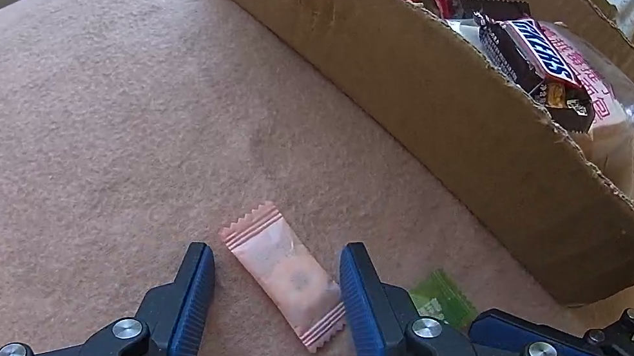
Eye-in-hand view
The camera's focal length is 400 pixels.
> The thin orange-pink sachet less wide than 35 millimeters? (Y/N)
Y.
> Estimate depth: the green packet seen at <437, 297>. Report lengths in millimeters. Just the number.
127
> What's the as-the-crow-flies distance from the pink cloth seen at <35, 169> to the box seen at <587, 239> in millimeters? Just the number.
202
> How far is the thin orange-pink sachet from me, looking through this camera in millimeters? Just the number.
130
